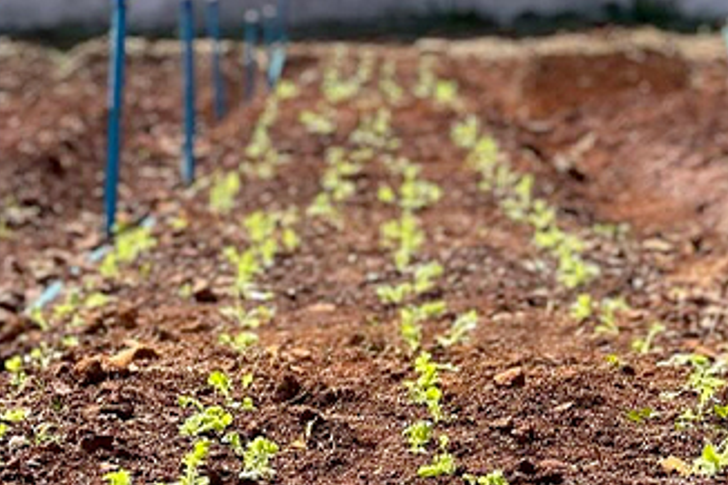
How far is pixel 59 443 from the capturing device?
18.4 feet

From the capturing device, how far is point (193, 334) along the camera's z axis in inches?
282

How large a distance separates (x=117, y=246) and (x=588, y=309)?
8.67 ft

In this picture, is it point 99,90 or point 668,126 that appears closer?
point 668,126

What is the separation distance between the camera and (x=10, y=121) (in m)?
16.7

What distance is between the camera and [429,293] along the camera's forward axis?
8.00 meters

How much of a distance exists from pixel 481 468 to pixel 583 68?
1538cm

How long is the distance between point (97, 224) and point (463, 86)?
884 cm

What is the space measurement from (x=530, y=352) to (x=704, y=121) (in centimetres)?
758

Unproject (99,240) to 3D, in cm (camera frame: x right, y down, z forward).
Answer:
(-122, -1, 1058)

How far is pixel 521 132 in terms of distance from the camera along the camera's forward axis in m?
16.0

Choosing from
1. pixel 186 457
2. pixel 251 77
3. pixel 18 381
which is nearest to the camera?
pixel 186 457

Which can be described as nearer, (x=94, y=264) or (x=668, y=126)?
(x=94, y=264)

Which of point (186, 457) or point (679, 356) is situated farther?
point (679, 356)

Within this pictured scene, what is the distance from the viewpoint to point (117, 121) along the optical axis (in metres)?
9.88

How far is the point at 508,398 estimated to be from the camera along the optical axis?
6.09m

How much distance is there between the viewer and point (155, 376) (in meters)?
6.36

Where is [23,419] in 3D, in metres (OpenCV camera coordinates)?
(-0.86, 0.45, 5.80)

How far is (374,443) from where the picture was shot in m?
5.71

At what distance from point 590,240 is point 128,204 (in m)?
3.28

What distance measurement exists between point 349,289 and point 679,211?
12.8 ft

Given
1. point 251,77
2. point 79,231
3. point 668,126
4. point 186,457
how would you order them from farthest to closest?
point 251,77
point 668,126
point 79,231
point 186,457

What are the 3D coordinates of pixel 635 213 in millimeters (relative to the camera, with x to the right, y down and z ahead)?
(1389, -149, 11804)
